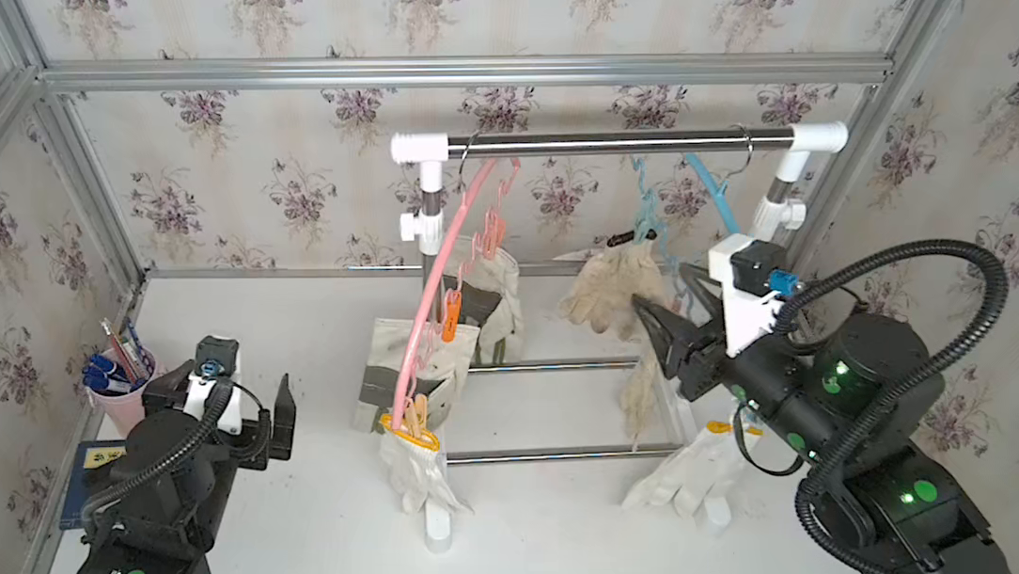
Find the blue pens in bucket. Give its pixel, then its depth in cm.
(125, 366), 98.3 cm
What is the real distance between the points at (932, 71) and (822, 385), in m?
0.723
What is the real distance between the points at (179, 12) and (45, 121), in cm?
26.0
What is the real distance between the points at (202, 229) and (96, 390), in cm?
37.7
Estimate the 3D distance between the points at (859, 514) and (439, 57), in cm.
78.6
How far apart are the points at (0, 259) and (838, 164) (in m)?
1.238
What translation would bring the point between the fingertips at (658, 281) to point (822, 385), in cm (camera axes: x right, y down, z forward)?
6.8, 8.4, -14.9
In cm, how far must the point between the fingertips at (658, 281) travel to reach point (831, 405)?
19.4
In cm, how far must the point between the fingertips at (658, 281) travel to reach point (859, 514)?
25.1
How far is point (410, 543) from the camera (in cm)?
91.0
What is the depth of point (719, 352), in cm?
54.6
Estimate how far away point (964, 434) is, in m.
0.892
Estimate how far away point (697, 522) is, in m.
0.924
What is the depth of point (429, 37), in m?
0.969
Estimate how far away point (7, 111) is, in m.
0.867
